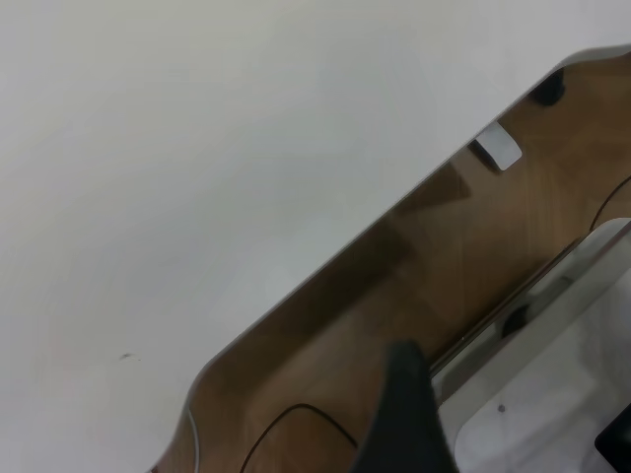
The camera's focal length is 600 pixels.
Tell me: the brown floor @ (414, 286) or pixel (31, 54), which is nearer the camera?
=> pixel (31, 54)
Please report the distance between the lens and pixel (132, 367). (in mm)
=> 346 mm
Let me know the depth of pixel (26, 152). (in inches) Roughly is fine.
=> 15 in
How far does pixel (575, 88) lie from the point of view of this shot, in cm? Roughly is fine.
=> 145 cm
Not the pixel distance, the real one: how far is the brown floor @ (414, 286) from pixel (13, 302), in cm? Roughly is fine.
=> 99 cm
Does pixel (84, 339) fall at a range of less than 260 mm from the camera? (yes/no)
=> no
